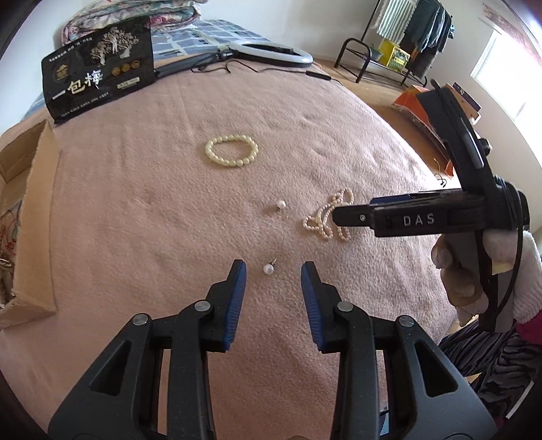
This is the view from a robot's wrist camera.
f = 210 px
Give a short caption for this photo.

Small items scattered on a wooden table

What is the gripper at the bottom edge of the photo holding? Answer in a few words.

Nothing

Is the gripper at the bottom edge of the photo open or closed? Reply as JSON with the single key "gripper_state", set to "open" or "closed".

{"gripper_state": "open"}

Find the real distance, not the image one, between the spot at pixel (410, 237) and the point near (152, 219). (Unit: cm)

It comes to 30 cm.

